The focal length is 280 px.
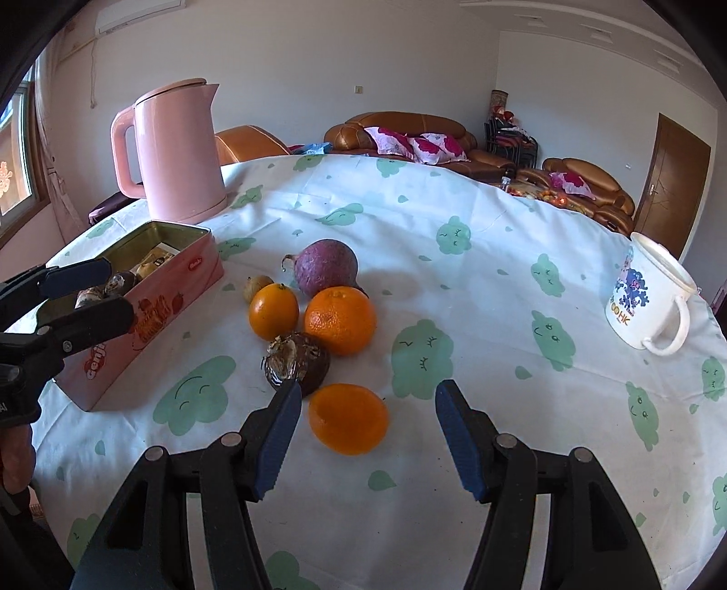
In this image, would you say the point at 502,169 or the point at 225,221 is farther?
the point at 502,169

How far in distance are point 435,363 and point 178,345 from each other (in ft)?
0.627

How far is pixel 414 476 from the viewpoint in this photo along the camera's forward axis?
124mm

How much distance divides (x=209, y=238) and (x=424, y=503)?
0.847ft

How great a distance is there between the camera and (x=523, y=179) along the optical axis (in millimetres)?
2596

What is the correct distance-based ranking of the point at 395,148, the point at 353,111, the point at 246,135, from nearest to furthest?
the point at 246,135
the point at 395,148
the point at 353,111

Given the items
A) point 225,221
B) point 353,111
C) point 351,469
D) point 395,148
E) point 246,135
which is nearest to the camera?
point 351,469

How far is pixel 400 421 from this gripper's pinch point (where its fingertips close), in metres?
0.036

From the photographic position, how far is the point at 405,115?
241.7 cm

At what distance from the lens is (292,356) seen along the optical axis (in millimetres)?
149

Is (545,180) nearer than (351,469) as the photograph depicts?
No

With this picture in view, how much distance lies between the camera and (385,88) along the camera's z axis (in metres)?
2.277

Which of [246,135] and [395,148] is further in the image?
[395,148]

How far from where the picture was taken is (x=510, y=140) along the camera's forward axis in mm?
2823

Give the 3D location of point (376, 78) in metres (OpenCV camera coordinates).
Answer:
(0.099, -2.447, 2.143)

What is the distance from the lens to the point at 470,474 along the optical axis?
2.67 inches

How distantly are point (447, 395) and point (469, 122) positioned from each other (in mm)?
4296

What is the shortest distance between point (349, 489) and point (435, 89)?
3.820 m

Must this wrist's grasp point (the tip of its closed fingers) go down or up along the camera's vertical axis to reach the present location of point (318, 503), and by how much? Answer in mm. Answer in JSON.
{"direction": "down", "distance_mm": 57}

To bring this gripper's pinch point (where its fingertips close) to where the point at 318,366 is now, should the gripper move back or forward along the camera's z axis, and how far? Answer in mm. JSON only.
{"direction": "forward", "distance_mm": 19}

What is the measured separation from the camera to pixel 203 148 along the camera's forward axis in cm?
30.5

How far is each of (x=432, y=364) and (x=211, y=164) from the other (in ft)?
1.352

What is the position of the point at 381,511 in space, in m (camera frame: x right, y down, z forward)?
(0.007, 0.096, 0.110)

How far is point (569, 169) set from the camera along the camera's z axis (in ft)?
7.999

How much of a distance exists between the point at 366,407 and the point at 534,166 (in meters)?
4.362

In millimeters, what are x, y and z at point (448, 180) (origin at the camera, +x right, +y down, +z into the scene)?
(108, -175, 328)

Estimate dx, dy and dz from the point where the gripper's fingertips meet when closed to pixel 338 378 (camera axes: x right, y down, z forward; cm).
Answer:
(-1.8, 0.4, 3.9)
